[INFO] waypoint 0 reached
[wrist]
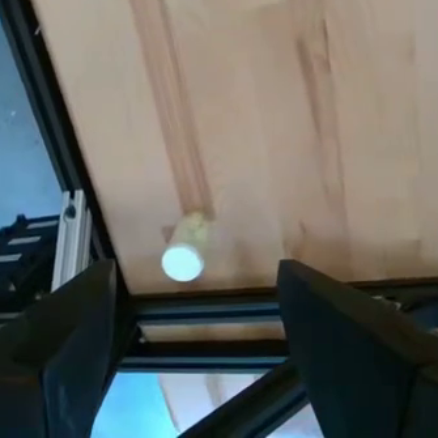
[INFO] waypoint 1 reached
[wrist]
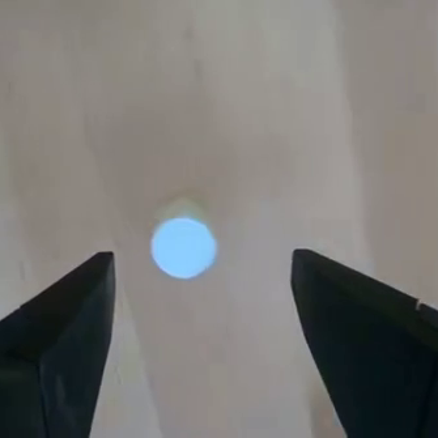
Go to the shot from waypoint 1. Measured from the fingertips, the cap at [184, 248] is 6.9 cm away.
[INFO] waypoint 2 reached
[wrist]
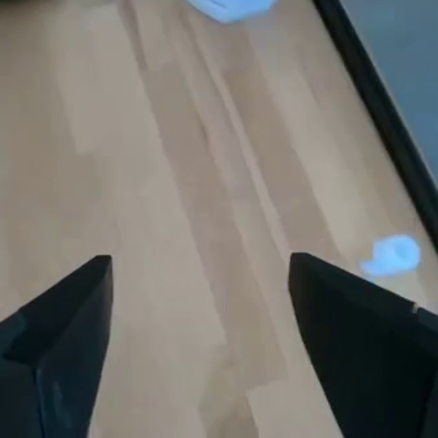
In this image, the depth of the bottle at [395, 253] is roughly 38.4 cm.
